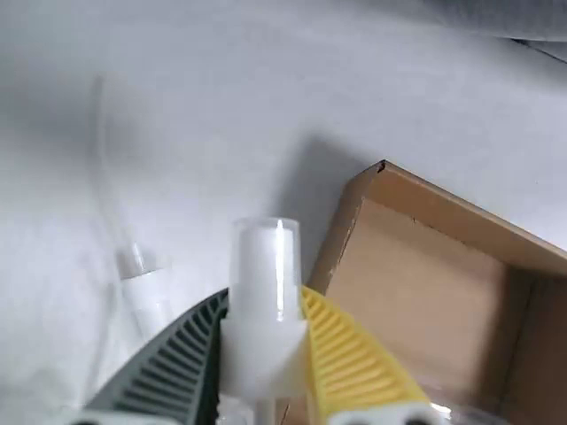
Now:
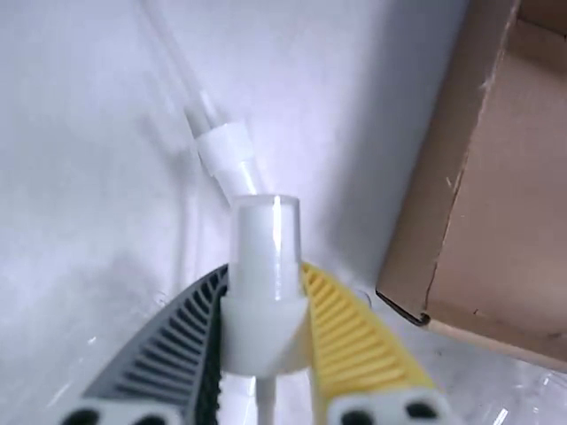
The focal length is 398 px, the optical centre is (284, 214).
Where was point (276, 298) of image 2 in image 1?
moved
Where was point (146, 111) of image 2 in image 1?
[87, 245]
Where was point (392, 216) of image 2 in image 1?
hidden
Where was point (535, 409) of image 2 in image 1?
out of view
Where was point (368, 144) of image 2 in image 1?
hidden
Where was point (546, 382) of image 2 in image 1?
out of view
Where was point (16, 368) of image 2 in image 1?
out of view
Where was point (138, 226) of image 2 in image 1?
[62, 343]
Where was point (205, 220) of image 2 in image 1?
[121, 342]
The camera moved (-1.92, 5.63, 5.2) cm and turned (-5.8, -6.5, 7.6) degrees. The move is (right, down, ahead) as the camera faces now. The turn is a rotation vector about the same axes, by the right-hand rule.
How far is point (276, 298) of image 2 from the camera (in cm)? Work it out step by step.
In image 1: it moved, so can't triangulate
Depth ≈ 11.0 cm
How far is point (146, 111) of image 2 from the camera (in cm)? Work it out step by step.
In image 1: (87, 245)
Lens distortion: small
With the camera's turn undone = (87, 245) rotated by (5.8, 6.5, -7.6) degrees = (144, 226)
Shift in y = 226 - 111 = 115 px
Pixels from centre = 226 - 214 = 12 px
Depth = (focal length × move down - pixels from centre × move ahead) / shift = (398 × 5.63 - 12 × 5.2) / 115 = (2240.74 - 62.4) / 115 = 2178.34 / 115 = 18.9 cm
